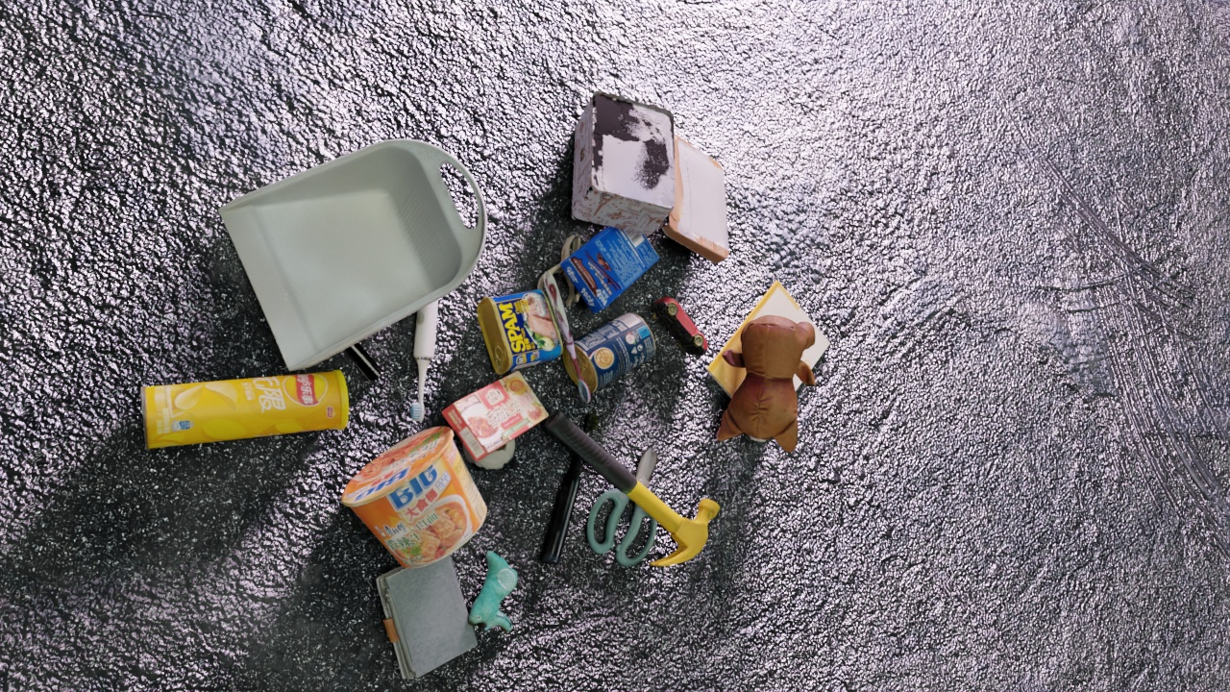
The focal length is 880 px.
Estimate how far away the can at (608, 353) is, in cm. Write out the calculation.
Edges: (569, 375), (649, 326)
Real size ≈ 13.1 cm
Size in the image = sqrt((649 - 569)^2 + (375 - 326)^2) = 94 px
Distance = focal length * real size / size in the image = 880 * 13.1 / 94 = 122.6 cm
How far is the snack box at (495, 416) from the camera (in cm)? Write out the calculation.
Edges: (458, 437), (532, 389)
Real size ≈ 11.1 cm
Size in the image = sqrt((532 - 458)^2 + (437 - 389)^2) = 88 px
Distance = focal length * real size / size in the image = 880 * 11.1 / 88 = 111.0 cm
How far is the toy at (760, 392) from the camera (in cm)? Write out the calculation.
Edges: (784, 317), (785, 451)
Real size ≈ 20.1 cm
Size in the image = sqrt((785 - 784)^2 + (451 - 317)^2) = 134 px
Distance = focal length * real size / size in the image = 880 * 20.1 / 134 = 132.0 cm
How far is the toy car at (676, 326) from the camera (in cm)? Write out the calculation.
Edges: (659, 298), (701, 354)
Real size ≈ 10.5 cm
Size in the image = sqrt((701 - 659)^2 + (354 - 298)^2) = 70 px
Distance = focal length * real size / size in the image = 880 * 10.5 / 70 = 132.0 cm
